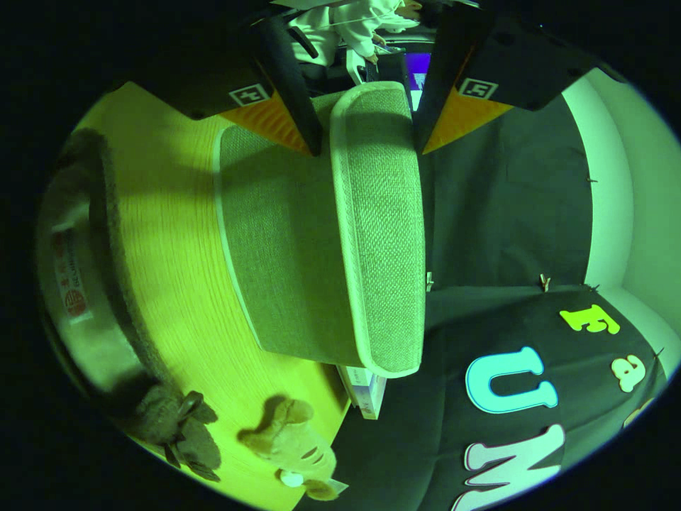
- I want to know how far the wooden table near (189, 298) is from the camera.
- I'd say 6.5 inches.
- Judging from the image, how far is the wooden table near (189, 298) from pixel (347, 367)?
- Just about 10.2 inches.
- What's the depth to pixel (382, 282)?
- Close to 5.7 inches.
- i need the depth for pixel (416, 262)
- It's roughly 5.6 inches from the lens.
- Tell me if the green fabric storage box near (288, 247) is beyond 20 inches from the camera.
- No
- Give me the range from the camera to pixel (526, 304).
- Approximately 35.7 inches.
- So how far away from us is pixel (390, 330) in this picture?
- Roughly 6.1 inches.
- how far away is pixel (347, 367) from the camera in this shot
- Maybe 12.6 inches.
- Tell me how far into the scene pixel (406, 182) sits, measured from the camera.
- Close to 5.1 inches.
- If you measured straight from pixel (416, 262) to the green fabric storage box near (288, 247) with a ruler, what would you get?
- Just about 3.7 inches.
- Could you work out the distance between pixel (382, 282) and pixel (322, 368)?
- ~14.0 inches
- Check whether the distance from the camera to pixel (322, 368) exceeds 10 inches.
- Yes
